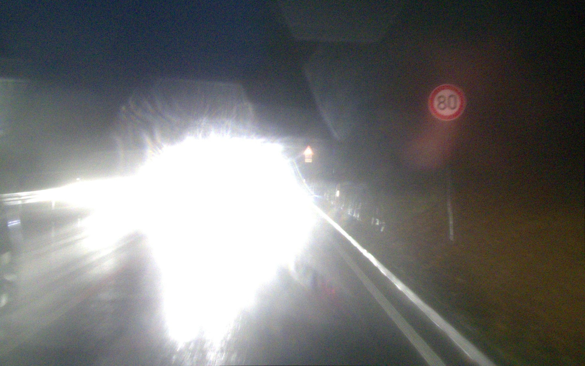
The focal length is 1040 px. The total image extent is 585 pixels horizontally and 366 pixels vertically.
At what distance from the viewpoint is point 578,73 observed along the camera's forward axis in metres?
21.0

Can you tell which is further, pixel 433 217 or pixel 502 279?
pixel 433 217

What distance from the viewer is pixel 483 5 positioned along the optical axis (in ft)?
54.5

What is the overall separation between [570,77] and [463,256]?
278 inches

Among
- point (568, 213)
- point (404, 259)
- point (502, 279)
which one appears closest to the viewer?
point (502, 279)

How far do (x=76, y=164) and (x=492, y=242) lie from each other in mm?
20927

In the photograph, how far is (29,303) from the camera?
1097 cm

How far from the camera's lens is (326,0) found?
34.9 meters

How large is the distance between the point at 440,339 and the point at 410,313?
5.51 ft

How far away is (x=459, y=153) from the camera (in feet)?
73.2

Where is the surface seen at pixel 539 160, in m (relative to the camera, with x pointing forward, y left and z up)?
(20.23, -4.83, 0.37)

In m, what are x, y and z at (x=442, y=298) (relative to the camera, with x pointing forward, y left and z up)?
(11.65, -1.69, -1.32)

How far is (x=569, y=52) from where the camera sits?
22550 mm

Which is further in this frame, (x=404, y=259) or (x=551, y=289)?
(x=404, y=259)

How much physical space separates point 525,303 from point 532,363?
10.3 feet

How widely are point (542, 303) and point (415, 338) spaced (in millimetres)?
1794

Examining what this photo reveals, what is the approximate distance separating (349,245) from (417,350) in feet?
36.6

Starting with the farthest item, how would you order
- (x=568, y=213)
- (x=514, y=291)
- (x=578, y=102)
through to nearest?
(x=578, y=102) > (x=568, y=213) > (x=514, y=291)

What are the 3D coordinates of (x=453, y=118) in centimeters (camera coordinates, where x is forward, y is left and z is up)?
(1705, -266, 99)

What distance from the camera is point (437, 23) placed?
17.0m

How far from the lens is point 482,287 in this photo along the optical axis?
12.5 metres

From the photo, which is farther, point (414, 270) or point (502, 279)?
point (414, 270)

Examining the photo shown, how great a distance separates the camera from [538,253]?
42.8 ft
